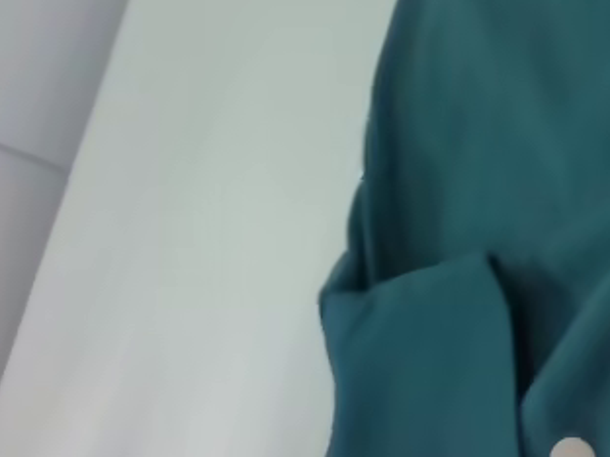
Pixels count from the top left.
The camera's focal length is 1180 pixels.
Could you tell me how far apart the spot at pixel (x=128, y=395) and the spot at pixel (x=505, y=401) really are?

approx. 12.9 inches

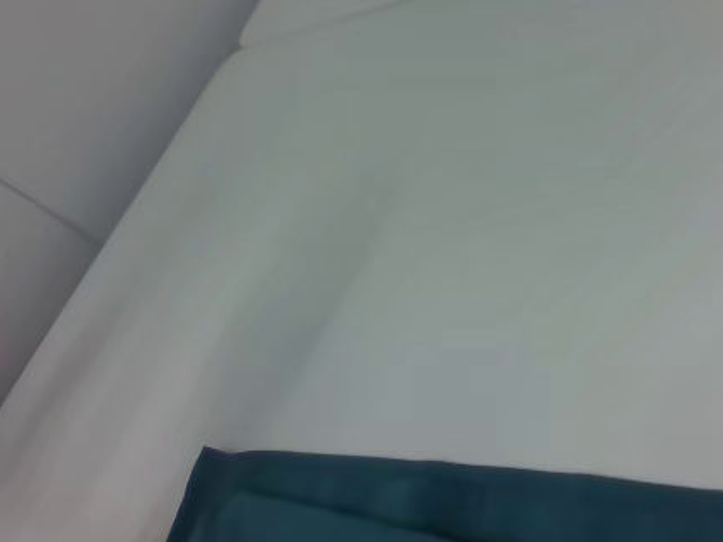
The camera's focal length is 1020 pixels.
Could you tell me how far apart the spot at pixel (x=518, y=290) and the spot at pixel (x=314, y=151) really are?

approx. 10.9 inches

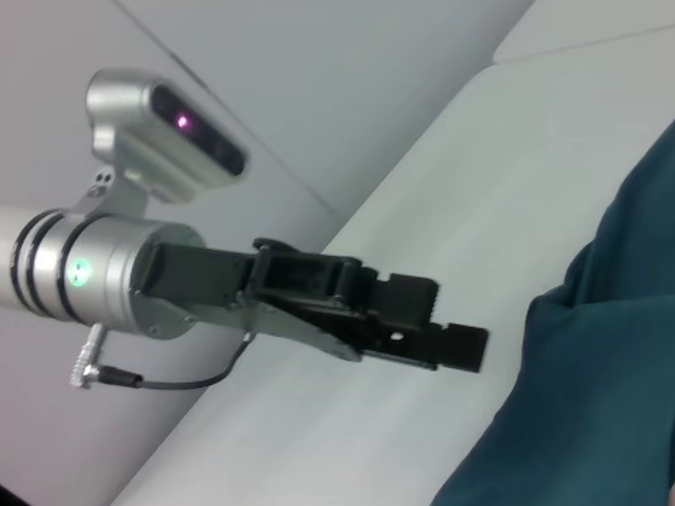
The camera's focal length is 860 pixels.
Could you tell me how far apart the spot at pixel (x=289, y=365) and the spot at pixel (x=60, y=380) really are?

approx. 9.1 inches

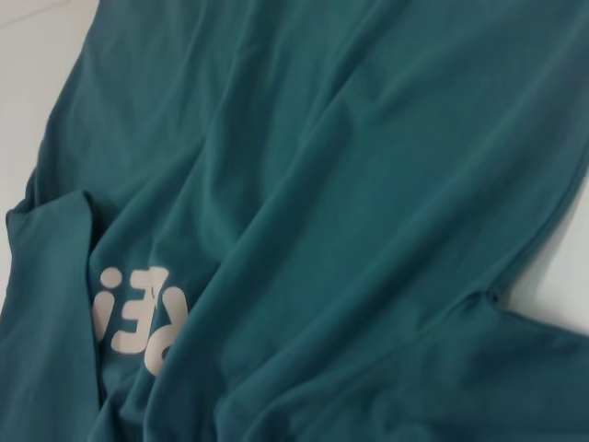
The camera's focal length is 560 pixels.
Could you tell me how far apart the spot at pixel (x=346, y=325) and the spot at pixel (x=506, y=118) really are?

approx. 4.6 inches

